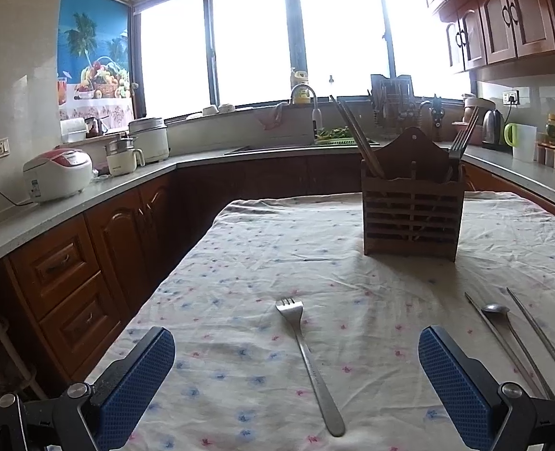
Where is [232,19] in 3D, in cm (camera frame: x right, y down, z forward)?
(-37.0, -161.5, 190.3)

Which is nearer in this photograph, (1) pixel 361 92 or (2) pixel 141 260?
(2) pixel 141 260

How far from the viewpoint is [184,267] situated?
1.462 ft

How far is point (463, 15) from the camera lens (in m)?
1.177

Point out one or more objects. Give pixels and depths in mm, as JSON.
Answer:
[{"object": "steel spoon", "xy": [497, 310], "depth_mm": 241}, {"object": "tap", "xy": [315, 116], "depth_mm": 1745}, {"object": "cloth-covered table", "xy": [236, 274], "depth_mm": 413}, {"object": "steel fork", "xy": [311, 368], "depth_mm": 235}, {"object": "wooden slatted utensil holder", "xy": [412, 211], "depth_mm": 381}]

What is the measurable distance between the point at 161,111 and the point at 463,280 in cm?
247.7

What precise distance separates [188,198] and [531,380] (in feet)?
5.396

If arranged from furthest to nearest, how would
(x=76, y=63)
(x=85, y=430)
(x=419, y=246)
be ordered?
(x=76, y=63) > (x=419, y=246) > (x=85, y=430)

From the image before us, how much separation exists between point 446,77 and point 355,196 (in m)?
1.803

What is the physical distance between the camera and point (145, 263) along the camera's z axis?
1.279 m

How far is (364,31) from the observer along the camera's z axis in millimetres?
1767

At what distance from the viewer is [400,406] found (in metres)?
0.181

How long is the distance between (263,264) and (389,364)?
247 millimetres

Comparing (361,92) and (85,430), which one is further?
(361,92)

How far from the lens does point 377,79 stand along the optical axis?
5.347 ft

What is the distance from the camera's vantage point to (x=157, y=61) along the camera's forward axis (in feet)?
6.839

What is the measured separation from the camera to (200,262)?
45.6 cm

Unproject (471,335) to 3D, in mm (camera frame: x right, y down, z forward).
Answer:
(192, 107, 234)
